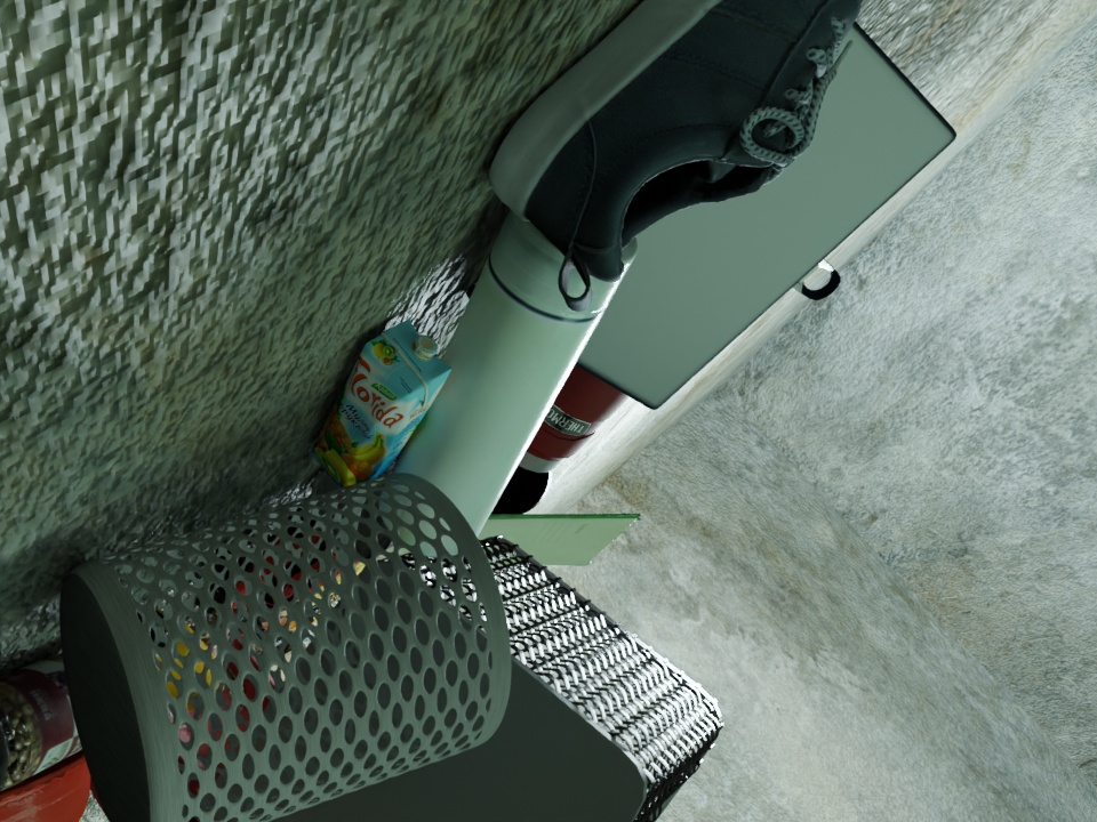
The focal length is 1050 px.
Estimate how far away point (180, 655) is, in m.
0.678
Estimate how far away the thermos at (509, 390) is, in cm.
57.6
